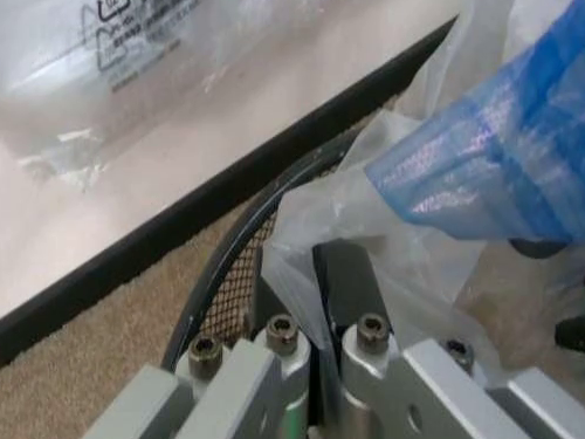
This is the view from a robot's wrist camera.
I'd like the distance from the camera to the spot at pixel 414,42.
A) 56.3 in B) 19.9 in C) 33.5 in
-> B
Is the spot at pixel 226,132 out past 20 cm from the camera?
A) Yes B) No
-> A
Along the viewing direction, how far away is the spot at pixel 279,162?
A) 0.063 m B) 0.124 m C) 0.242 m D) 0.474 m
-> D
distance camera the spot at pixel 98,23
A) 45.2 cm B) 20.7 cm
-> B
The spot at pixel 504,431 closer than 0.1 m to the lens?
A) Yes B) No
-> A
